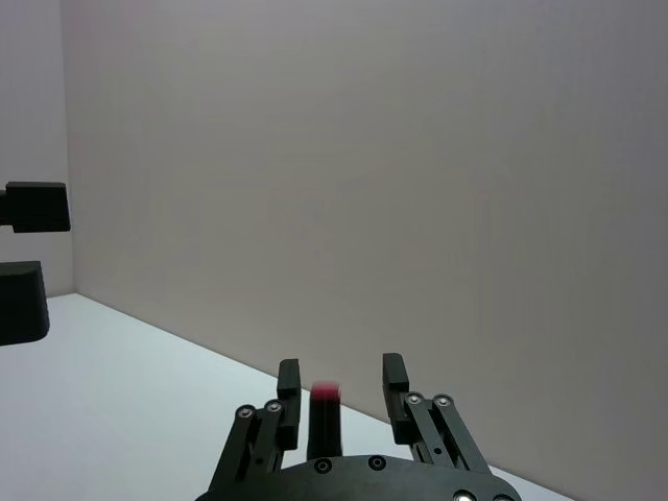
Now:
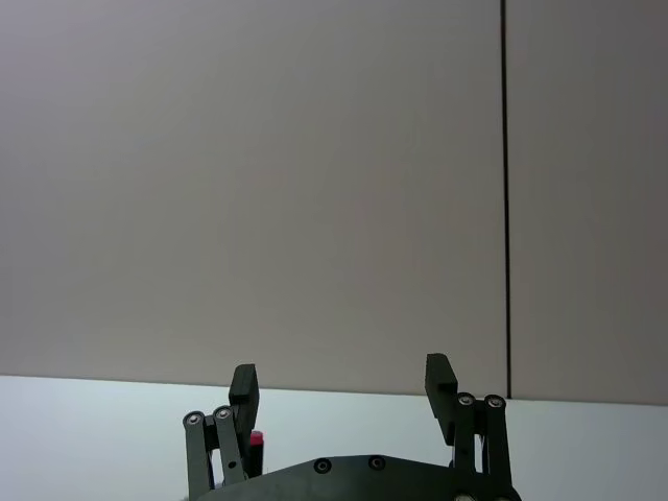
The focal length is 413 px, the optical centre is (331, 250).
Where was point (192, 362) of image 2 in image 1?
[302, 359]
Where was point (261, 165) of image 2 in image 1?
[460, 152]
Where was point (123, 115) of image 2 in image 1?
[322, 75]
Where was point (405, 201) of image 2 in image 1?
[650, 233]
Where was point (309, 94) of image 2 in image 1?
[551, 75]
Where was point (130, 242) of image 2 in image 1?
[283, 211]
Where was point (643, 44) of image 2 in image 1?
out of view
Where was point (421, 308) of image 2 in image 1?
[627, 384]
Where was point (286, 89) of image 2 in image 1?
[522, 66]
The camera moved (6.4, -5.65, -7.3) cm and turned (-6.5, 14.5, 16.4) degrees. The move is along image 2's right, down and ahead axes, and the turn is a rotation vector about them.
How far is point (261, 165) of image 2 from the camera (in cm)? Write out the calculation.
Match in image 1: (460, 152)
Lens distortion: small
Corrected for the turn = (460, 152) rotated by (6.5, -14.5, -16.4) degrees = (316, 88)
Shift in y = 88 − 165 = -77 px
Pixels from centre = 88 − 250 = -162 px
Depth = (focal length × move down − pixels from centre × move ahead) / shift = (413 × (-5.65) − (-162) × (-7.3)) / (-77) = (-2333.45 − 1182.6) / (-77) = -3516.05 / (-77) = 45.7 cm
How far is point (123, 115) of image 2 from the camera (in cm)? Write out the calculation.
Match in image 1: (322, 75)
Lens distortion: small
Corrected for the turn = (322, 75) rotated by (6.5, -14.5, -16.4) degrees = (149, 32)
Shift in y = 32 − 115 = -83 px
Pixels from centre = 32 − 250 = -218 px
Depth = (focal length × move down − pixels from centre × move ahead) / shift = (413 × (-5.65) − (-218) × (-7.3)) / (-83) = (-2333.45 − 1591.4) / (-83) = -3924.85 / (-83) = 47.3 cm
